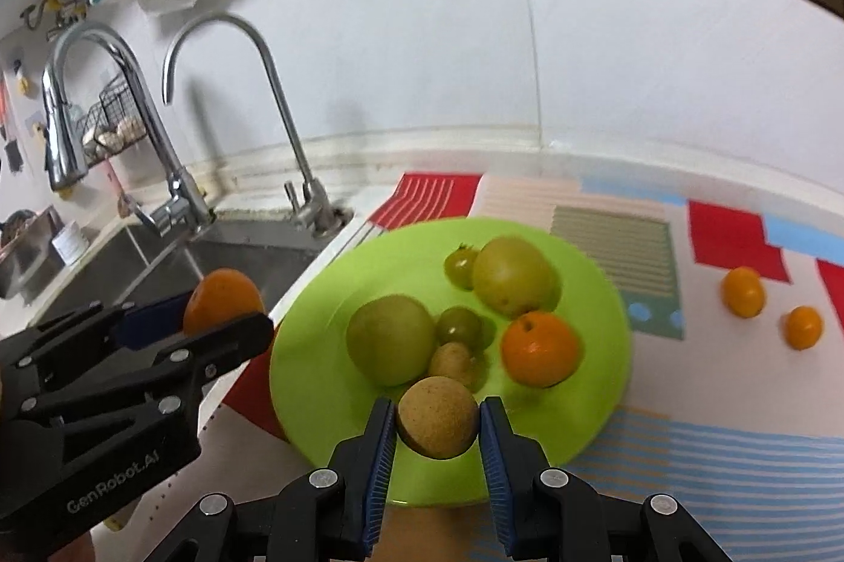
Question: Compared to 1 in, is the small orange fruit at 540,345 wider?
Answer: yep

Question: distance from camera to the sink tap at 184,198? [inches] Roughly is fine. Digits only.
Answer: 18

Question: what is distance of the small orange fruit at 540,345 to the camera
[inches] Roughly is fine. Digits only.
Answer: 7

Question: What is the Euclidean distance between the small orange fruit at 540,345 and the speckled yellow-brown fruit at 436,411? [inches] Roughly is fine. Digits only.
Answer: 3

